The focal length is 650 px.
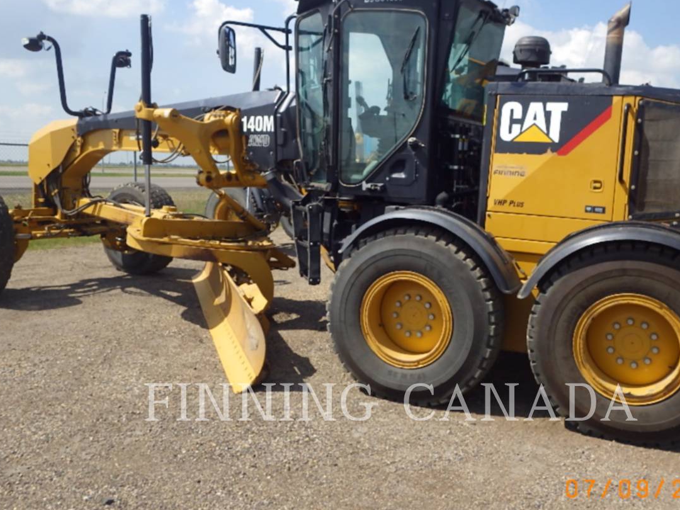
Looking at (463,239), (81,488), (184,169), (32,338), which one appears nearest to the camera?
(81,488)

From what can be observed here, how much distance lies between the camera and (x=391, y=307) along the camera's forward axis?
4332 mm

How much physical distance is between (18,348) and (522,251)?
3.88 m

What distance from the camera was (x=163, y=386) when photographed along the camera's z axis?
14.5 ft

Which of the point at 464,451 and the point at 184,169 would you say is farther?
the point at 184,169

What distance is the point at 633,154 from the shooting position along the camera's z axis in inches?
149

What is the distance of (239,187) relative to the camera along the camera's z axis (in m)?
6.07

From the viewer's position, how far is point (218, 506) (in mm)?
2975

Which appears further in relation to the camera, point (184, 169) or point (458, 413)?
point (184, 169)

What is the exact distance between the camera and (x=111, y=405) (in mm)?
4098

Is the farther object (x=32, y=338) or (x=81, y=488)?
(x=32, y=338)

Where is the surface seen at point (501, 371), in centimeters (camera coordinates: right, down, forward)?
(121, 87, 483)

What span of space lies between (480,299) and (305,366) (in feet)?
5.12

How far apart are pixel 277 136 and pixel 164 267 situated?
10.7 feet

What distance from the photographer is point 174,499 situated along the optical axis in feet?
9.94

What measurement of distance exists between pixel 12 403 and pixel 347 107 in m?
2.95

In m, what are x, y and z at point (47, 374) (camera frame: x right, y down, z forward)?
(-2.02, 0.82, 4.62)

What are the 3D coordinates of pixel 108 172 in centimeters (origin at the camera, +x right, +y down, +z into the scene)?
(-1326, -475, 3766)

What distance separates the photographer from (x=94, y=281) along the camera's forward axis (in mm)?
7667

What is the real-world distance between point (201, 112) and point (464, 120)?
2686 millimetres

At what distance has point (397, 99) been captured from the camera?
15.0 feet

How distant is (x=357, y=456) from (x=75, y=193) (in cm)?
550

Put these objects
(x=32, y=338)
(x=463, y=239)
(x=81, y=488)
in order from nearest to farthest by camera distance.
(x=81, y=488), (x=463, y=239), (x=32, y=338)
